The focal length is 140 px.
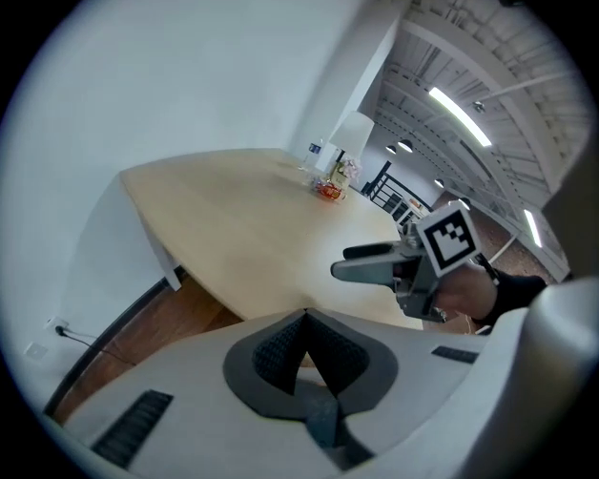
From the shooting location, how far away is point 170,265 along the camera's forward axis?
58.1cm

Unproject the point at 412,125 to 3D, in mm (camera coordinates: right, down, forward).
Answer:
(3684, -3736, 3179)

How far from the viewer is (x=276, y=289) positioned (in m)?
0.236

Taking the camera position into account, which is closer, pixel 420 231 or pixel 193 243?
pixel 420 231

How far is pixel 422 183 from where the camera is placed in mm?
4255

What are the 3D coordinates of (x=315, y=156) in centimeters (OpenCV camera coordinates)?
(8.8, -47.6, 74.6)

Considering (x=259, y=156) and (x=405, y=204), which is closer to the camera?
(x=259, y=156)

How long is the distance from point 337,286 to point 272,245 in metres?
0.165

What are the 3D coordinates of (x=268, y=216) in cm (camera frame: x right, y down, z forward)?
(-8.1, -6.1, 36.9)

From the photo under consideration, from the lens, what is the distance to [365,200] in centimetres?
90.1

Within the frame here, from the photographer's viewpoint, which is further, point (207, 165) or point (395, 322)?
point (207, 165)

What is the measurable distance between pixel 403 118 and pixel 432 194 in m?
3.032

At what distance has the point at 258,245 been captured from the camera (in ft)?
0.945

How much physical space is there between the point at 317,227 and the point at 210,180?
0.354 meters

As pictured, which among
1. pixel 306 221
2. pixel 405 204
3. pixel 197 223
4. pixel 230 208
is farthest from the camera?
pixel 405 204

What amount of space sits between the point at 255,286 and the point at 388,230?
2.384ft

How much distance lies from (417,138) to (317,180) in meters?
6.030

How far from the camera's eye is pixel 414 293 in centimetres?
14.2

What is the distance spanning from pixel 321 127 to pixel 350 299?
1341 millimetres

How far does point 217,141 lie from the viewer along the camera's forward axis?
527 millimetres

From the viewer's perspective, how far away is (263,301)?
0.213 m

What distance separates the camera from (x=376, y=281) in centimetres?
15.9

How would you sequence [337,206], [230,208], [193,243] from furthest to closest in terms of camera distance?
1. [337,206]
2. [230,208]
3. [193,243]
